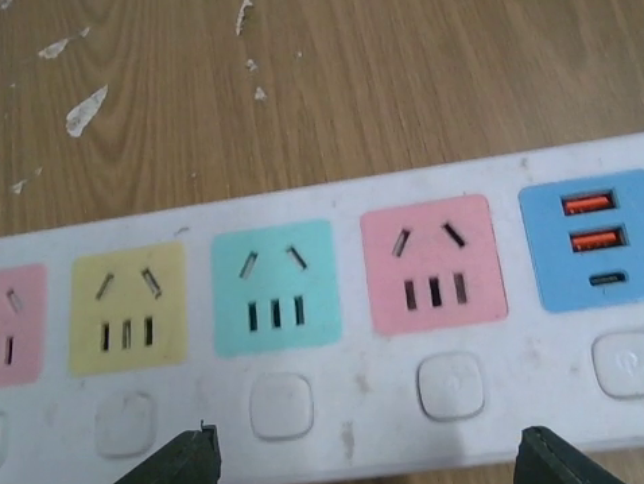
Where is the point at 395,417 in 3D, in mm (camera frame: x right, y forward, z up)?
(18, 124, -42)

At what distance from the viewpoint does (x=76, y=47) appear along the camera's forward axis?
220 mm

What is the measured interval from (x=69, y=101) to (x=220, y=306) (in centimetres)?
12.2

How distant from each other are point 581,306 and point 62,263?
0.462 ft

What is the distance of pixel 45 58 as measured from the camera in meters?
0.222

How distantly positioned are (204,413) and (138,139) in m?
0.111

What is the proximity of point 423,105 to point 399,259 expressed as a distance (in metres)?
0.071

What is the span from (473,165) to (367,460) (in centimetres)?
8.0

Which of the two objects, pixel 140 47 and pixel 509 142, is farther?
pixel 140 47

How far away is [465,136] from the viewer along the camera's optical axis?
17.6cm

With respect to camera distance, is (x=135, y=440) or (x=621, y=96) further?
(x=621, y=96)

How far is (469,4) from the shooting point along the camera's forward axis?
0.190 metres

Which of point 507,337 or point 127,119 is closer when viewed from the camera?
point 507,337

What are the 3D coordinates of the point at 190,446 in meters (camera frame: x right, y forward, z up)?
(-0.020, 0.082, -0.032)

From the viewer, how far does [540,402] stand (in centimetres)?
11.8

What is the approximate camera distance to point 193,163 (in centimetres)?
19.3

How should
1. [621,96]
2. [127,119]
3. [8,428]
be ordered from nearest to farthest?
1. [8,428]
2. [621,96]
3. [127,119]

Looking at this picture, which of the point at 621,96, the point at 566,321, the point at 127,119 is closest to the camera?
the point at 566,321

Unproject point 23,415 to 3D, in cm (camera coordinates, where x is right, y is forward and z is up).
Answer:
(-8.0, 14.4, -4.7)

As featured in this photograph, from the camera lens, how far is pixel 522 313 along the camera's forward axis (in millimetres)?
125

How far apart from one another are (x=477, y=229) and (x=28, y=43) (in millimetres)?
198

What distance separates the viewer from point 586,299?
123 millimetres

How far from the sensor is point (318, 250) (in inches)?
5.55
